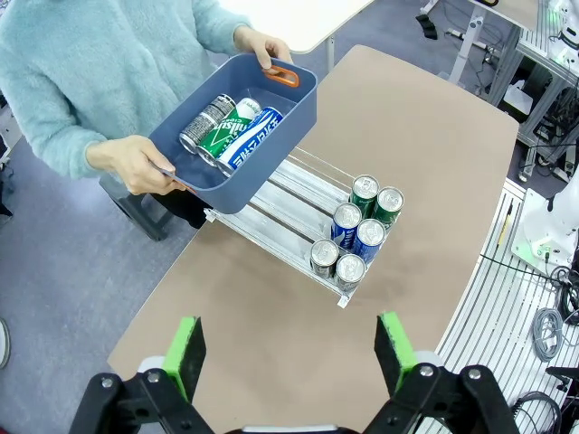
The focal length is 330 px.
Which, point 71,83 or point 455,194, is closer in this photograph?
point 71,83

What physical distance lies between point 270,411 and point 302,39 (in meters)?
1.105

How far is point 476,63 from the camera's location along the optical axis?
2.124 m

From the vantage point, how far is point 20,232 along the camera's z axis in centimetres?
183.0

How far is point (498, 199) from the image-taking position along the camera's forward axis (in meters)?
0.722

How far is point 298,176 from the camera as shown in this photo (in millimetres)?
778

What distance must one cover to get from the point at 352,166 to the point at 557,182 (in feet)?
6.183

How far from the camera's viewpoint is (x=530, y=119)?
151.6 cm

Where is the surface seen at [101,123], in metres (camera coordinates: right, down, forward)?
(-0.390, -0.199, 0.574)

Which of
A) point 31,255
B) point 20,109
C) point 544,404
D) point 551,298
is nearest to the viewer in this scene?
point 20,109

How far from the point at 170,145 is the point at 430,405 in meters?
0.577

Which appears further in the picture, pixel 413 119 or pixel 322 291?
pixel 413 119

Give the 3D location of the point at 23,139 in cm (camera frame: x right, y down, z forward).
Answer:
(-248.4, -74.5, 223.4)

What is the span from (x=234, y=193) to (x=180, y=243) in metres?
1.324

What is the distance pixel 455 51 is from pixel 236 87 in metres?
2.415

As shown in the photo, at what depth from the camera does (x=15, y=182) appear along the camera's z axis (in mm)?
2032

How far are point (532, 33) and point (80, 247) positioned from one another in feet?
9.665

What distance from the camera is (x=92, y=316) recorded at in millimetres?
1574

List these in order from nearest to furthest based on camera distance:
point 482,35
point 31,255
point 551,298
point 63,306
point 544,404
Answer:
point 544,404 → point 551,298 → point 63,306 → point 31,255 → point 482,35

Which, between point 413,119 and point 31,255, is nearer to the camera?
point 413,119

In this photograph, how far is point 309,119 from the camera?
1.858 ft

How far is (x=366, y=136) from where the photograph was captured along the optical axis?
0.813 metres

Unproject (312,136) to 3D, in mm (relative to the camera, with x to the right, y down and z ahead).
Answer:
(57, -217, 825)
